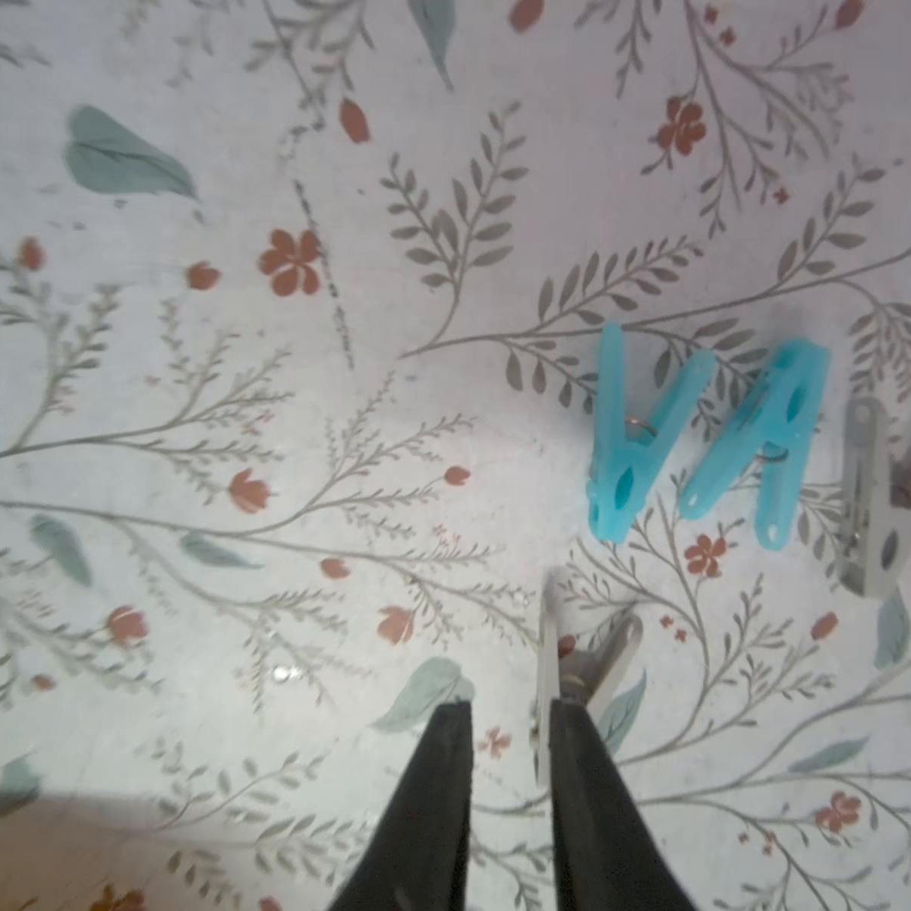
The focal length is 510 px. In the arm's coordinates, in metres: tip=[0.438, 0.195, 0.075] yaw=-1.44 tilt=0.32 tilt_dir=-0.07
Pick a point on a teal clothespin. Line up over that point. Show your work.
Teal clothespin: pixel (775, 419)
Going straight down, the gripper lands at: (498, 590)
Error right in the picture ≈ 0.077 m
Error up in the picture ≈ 0.050 m
Picture right, in the arm's axes = (cos(yaw), sin(yaw)) = (cos(-1.44), sin(-1.44)) = (0.130, -0.991)
Picture up, in the arm's axes = (-sin(yaw), cos(yaw)) = (0.991, 0.130)
Move = error right · picture right + error up · picture up = 0.077 · (0.130, -0.991) + 0.050 · (0.991, 0.130) = (0.060, -0.070) m
Goal = tip + move = (0.438, 0.195) + (0.060, -0.070) = (0.498, 0.125) m
Length of the move = √(0.060² + (-0.070)²) = 0.092 m
Lined up before moving (within 0.02 m)? 0.092 ≥ 0.02, so no
